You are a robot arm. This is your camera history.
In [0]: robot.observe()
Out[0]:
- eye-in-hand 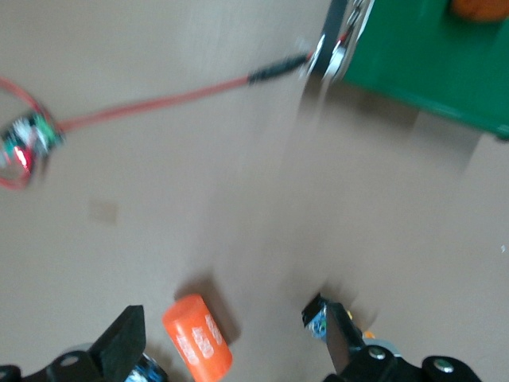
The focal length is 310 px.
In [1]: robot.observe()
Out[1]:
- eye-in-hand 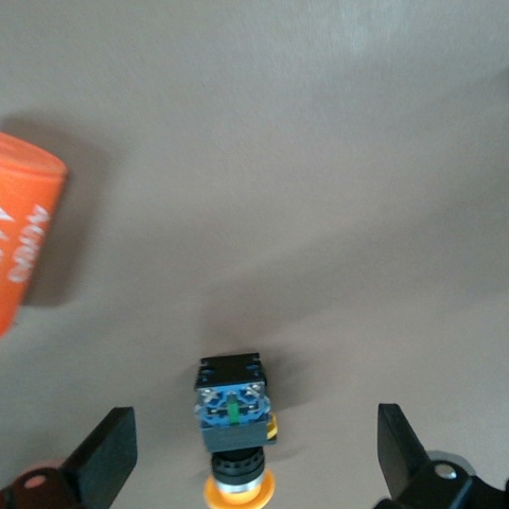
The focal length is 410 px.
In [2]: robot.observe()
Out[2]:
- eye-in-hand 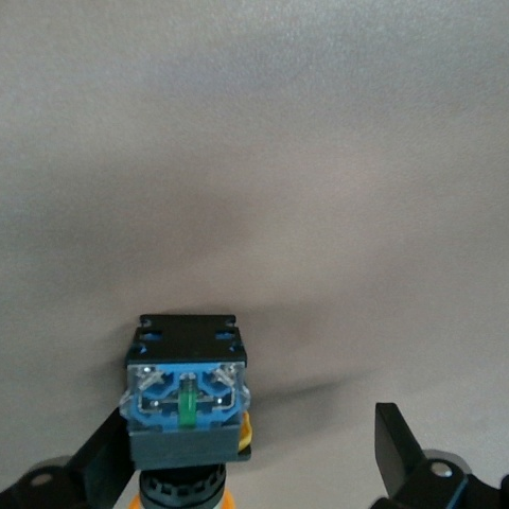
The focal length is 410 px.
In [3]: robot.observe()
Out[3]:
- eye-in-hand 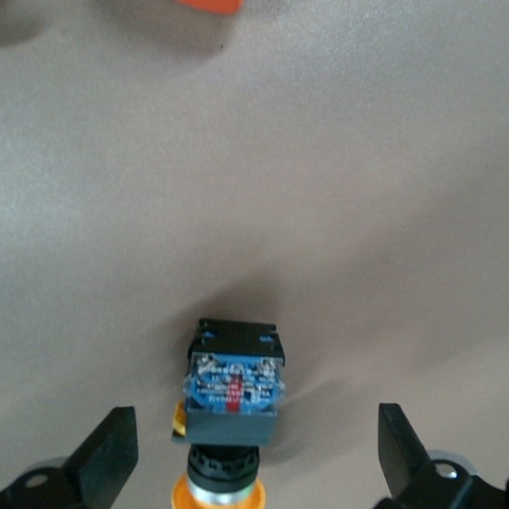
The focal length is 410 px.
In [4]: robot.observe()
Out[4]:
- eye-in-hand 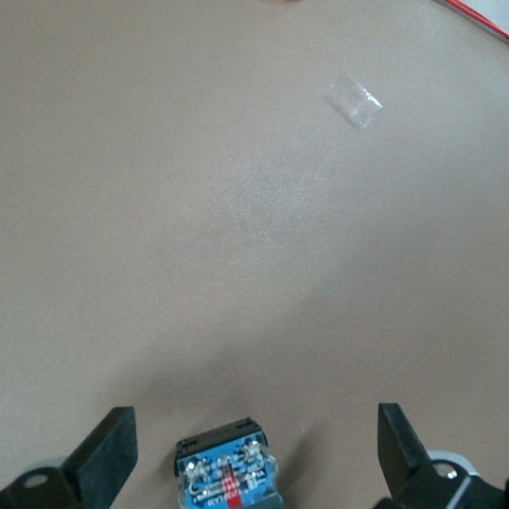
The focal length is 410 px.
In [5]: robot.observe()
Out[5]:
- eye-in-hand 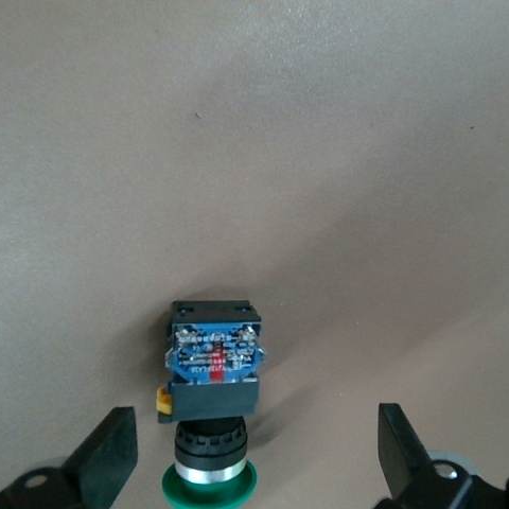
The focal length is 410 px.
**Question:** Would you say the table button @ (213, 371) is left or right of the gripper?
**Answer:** Left, no doubt.

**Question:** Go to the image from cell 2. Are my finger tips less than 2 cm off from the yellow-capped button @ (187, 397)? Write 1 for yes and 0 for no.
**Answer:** 0

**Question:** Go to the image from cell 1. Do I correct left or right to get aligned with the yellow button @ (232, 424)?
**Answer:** My answer: left.

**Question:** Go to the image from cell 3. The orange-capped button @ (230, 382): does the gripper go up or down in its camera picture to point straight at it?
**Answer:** It's up.

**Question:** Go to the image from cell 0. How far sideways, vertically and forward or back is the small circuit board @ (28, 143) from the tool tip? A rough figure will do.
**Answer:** Approximately 21 cm to the left, 10 cm up and 14 cm forward.

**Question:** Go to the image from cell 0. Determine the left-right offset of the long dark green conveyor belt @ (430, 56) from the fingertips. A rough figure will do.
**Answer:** I'd say 14 cm to the right.

